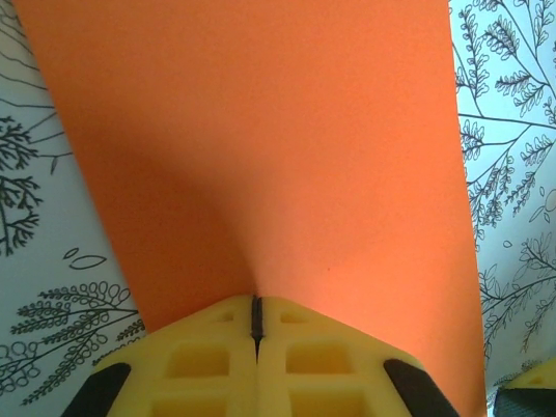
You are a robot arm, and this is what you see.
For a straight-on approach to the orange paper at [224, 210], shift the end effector 0.007 meters to the left and 0.027 meters up.
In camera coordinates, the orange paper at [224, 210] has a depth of 0.084 meters.
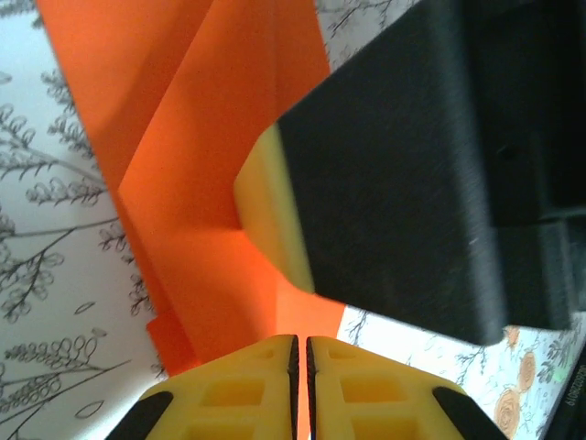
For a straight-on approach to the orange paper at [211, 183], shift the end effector 0.029 meters to the left and 0.033 meters up.
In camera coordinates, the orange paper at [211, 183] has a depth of 0.113 meters.
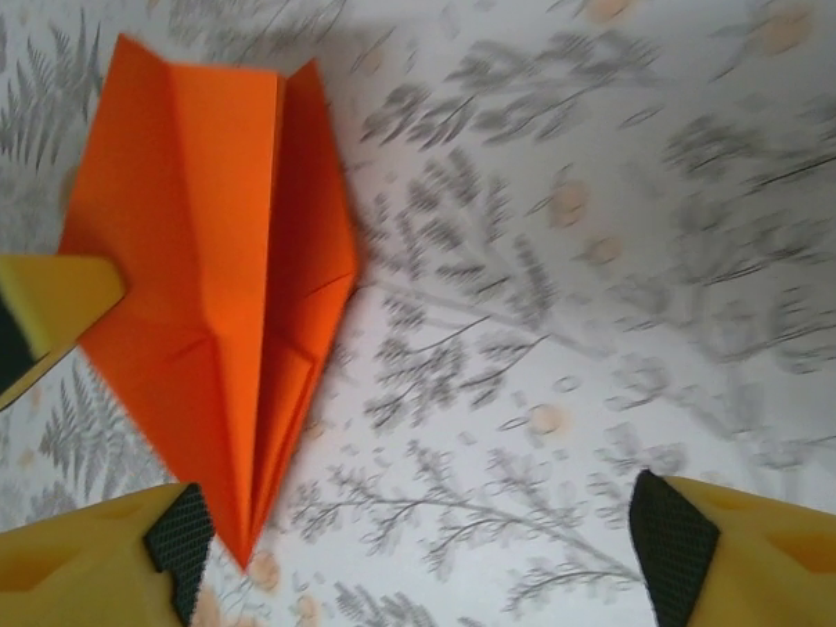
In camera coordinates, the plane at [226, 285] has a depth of 0.200 meters.
